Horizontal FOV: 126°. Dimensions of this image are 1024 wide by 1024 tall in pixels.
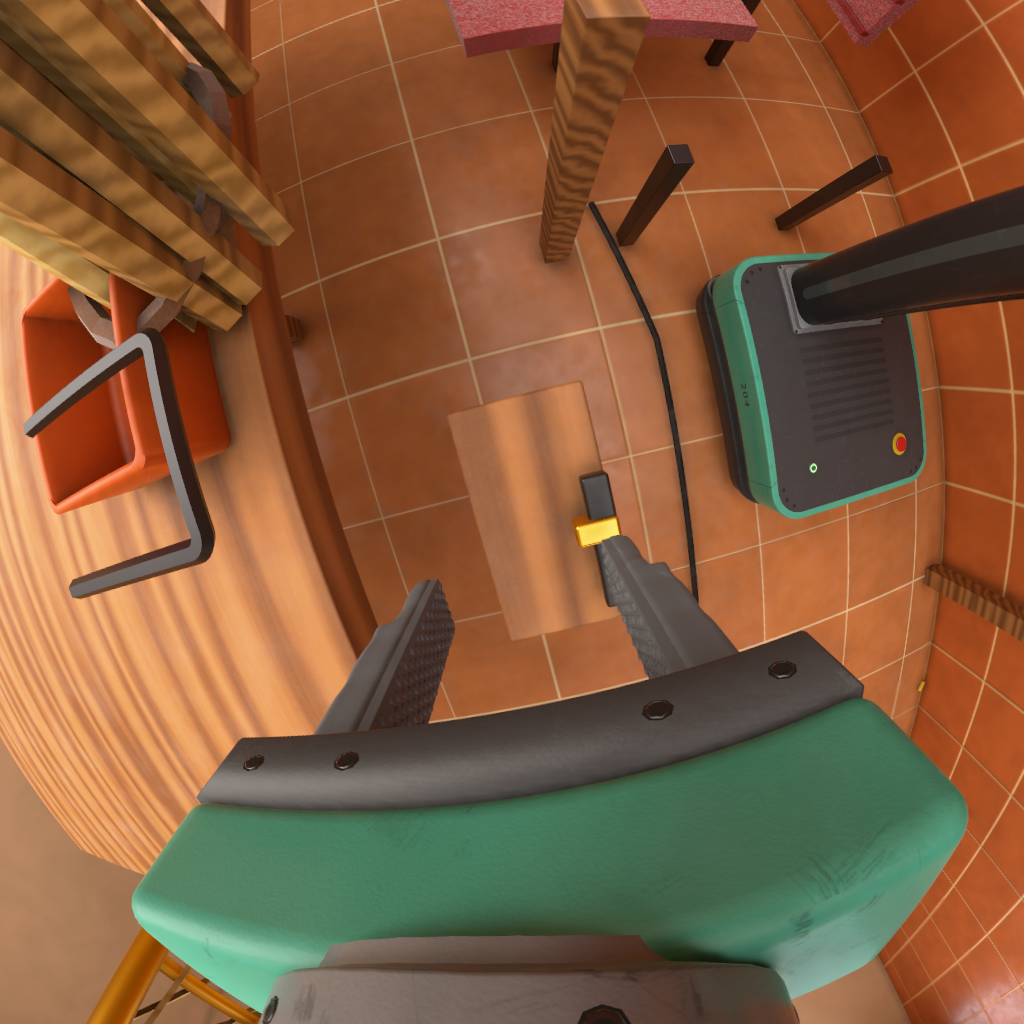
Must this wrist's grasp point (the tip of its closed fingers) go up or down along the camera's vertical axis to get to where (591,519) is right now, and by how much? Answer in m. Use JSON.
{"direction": "up", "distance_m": 0.026}

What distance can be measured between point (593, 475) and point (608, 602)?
0.066 meters

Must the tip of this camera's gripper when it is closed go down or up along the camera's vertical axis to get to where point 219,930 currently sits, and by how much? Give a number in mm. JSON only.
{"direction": "down", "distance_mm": 21}

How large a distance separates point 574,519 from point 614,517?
2.2cm

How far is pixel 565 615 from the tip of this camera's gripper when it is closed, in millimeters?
77

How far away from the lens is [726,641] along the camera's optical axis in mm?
90

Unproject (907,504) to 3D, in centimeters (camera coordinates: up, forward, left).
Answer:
(2.2, 103.8, -118.4)

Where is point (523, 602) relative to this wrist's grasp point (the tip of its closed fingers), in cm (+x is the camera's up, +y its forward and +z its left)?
(-1.9, 6.6, -0.1)

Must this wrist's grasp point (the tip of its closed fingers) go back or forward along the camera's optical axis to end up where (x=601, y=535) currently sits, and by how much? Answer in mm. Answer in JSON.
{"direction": "forward", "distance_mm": 37}

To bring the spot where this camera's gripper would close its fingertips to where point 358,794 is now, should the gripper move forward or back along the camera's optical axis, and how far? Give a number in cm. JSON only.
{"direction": "back", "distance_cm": 12.6}

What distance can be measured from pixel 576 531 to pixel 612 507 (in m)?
0.021

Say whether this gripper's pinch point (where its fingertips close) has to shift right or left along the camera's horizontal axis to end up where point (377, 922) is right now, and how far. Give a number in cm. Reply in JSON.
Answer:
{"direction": "left", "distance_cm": 2.0}

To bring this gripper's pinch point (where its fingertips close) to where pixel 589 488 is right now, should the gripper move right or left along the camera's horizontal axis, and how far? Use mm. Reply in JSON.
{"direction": "right", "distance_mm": 31}

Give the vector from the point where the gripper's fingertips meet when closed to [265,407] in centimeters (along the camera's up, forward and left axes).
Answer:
(9.0, 5.4, 14.7)

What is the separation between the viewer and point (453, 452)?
1042mm

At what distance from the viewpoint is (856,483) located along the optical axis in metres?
0.779

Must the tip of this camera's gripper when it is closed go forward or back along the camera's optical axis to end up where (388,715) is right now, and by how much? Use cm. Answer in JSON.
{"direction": "back", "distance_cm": 8.0}

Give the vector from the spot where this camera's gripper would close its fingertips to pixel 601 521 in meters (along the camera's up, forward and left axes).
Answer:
(0.025, 0.035, -0.037)

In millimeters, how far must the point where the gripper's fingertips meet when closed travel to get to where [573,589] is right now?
70

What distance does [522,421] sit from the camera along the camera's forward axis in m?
0.227
